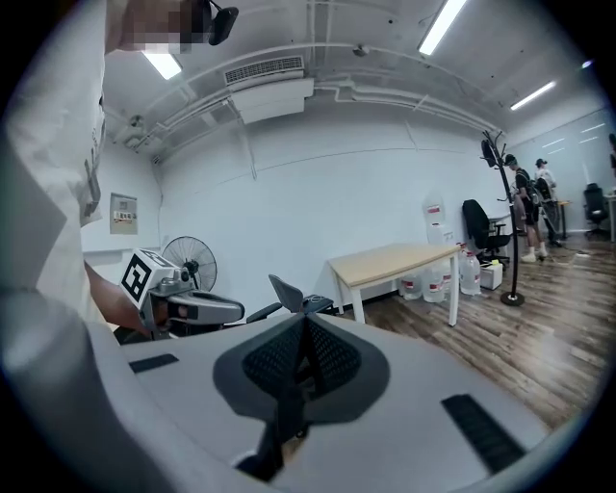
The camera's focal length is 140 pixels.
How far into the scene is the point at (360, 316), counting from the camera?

35.2 in

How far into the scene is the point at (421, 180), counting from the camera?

72.2 in

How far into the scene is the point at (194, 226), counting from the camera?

72.0 in

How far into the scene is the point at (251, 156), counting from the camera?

71.6 in

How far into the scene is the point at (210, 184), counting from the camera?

71.8 in

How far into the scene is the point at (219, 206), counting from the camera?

72.1 in

